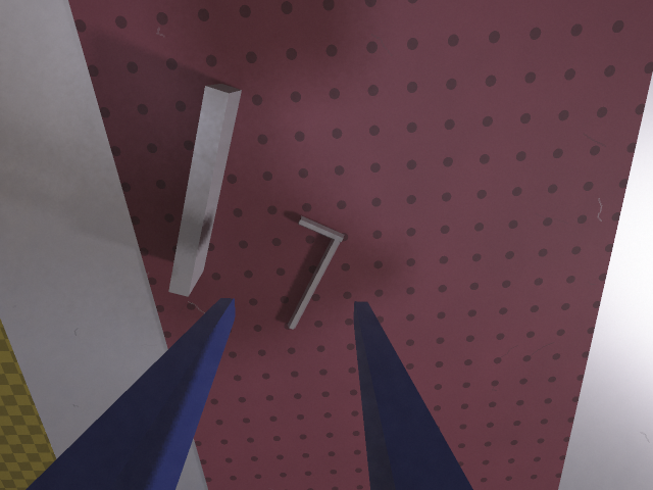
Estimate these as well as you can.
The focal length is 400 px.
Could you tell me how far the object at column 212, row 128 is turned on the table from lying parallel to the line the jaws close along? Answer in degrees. 74 degrees
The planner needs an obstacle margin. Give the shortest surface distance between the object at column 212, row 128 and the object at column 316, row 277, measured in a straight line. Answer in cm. 4 cm
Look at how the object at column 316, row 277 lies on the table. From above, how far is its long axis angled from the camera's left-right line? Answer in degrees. 65 degrees
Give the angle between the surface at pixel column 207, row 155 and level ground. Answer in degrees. 0 degrees
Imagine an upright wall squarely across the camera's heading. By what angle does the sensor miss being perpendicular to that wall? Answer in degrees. 24 degrees
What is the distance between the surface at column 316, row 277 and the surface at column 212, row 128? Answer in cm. 8 cm
